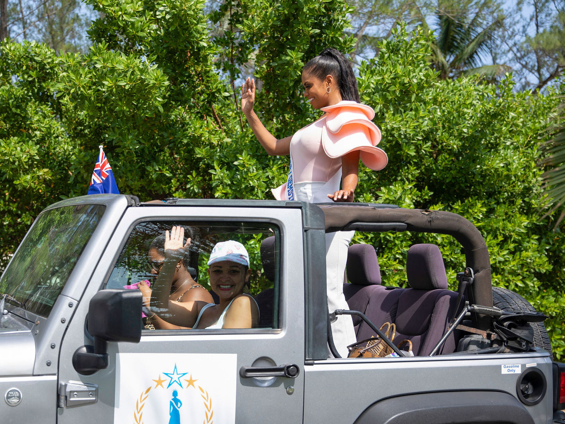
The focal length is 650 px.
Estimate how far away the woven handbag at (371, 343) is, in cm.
313.7
